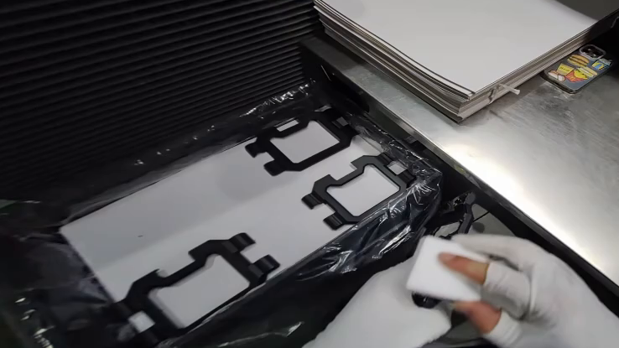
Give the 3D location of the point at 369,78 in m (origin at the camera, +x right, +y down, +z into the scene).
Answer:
(0.075, -0.194, 0.437)

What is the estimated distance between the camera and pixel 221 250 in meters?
0.61

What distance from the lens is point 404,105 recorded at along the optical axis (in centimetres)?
40.4

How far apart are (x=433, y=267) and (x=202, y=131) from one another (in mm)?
544

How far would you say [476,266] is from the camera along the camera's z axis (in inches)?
7.22

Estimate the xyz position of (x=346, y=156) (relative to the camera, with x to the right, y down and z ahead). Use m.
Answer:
(0.062, -0.043, 0.602)

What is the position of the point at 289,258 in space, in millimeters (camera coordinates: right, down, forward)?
(-27, 190, 579)

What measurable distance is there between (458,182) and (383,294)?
30.6 cm

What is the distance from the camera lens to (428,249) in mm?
212

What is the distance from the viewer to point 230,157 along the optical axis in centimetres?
70.4

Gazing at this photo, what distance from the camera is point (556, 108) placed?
31.0 centimetres

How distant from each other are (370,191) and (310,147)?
7.01 inches

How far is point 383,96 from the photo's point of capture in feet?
1.37

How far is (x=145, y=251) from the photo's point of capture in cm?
67.8

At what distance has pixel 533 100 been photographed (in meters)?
0.33

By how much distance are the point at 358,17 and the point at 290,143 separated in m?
0.35
